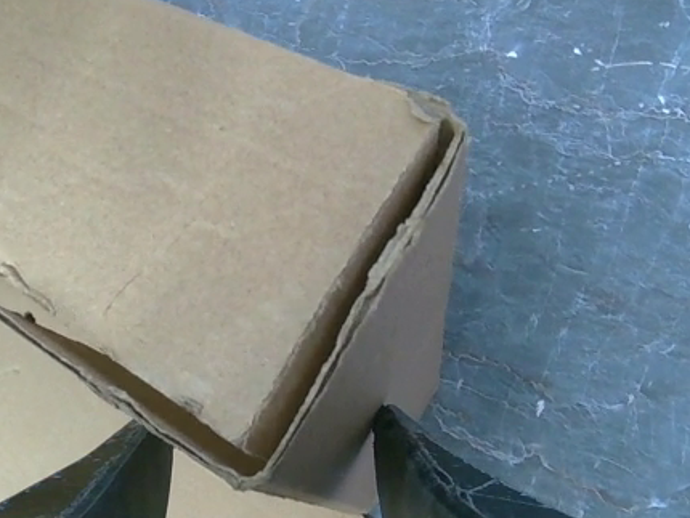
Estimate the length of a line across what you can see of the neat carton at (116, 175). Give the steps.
True span ≈ 6.6 cm
Edges: (53, 355), (176, 9)
Span in the image = √((176 - 53)² + (355 - 9)²) = 367 px
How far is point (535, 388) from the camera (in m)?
0.250
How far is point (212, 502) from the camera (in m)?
0.279
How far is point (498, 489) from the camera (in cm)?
9.5
